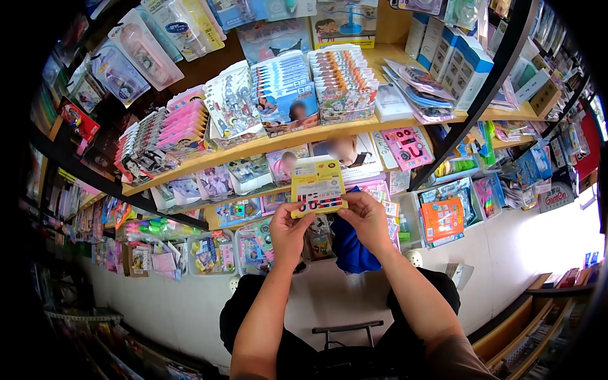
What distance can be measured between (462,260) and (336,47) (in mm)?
1067

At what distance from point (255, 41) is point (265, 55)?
0.130ft

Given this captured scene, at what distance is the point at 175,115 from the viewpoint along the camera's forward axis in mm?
261

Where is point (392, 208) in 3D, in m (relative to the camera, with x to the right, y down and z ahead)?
(0.261, 0.060, 0.624)

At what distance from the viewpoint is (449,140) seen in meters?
0.422

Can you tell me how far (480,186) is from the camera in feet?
2.238

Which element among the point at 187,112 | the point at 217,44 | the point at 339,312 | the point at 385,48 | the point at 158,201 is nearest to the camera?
the point at 217,44

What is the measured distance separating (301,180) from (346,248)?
0.237 metres

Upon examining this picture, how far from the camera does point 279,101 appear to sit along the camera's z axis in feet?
0.818

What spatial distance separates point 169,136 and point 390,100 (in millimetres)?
384

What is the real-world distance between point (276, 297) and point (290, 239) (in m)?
0.108

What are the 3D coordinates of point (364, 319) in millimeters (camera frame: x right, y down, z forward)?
(219, 575, 715)

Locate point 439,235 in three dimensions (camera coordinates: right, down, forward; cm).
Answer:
(50.2, 18.4, 66.0)

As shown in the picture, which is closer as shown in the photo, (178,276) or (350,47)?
(350,47)

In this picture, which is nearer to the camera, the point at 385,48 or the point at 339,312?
the point at 385,48

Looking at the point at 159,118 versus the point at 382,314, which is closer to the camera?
the point at 159,118

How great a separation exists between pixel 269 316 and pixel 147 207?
0.553m

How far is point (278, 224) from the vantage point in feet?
1.098

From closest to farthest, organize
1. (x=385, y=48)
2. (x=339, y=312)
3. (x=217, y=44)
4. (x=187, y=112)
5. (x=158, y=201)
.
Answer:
(x=217, y=44)
(x=187, y=112)
(x=385, y=48)
(x=158, y=201)
(x=339, y=312)

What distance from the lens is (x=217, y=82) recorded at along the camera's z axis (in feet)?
0.906

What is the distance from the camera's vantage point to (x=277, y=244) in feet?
1.069

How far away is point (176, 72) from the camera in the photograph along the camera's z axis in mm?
210

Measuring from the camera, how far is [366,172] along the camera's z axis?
471 mm
